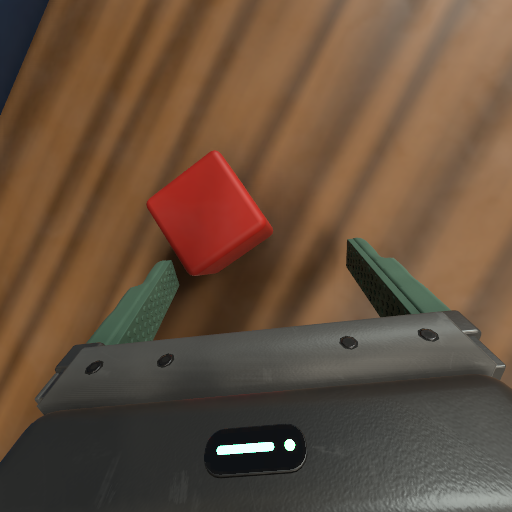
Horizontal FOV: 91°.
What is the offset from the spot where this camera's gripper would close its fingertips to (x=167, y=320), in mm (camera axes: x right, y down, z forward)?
(-76, 49, 47)

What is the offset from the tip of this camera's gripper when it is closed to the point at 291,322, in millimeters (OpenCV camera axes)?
(25, 46, 30)

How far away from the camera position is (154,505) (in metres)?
0.042

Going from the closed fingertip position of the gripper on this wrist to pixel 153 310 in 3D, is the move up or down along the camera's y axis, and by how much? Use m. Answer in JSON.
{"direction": "down", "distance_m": 0.024}

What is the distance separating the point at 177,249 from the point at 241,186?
0.056 m

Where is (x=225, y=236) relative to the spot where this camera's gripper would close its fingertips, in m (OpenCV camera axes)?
(-0.021, -0.016, -0.011)

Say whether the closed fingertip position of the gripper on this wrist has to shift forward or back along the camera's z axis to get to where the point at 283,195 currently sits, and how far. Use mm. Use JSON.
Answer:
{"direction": "forward", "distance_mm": 33}

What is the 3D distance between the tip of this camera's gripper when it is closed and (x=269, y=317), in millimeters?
55

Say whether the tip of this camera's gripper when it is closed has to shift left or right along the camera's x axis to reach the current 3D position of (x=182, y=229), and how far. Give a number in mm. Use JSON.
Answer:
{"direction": "left", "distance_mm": 48}

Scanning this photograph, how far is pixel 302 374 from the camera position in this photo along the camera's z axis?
0.061m

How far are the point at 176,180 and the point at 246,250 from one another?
67 mm

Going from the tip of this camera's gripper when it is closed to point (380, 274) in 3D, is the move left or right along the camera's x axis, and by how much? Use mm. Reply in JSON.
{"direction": "right", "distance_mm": 56}

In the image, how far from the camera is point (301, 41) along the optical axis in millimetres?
198

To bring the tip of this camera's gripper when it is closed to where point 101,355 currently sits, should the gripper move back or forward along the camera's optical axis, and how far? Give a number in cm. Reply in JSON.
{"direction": "back", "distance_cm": 8.9}

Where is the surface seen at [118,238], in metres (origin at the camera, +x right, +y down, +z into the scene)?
(-0.120, -0.015, 0.220)

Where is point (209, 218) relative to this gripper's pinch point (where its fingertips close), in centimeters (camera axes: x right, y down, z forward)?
(-3.1, -2.8, -0.9)

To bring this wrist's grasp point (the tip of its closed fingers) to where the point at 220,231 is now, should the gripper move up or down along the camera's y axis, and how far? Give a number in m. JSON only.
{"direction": "up", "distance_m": 0.019}

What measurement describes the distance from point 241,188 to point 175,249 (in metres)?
0.056

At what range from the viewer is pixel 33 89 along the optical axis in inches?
9.44

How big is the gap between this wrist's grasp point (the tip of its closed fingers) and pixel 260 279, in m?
0.037
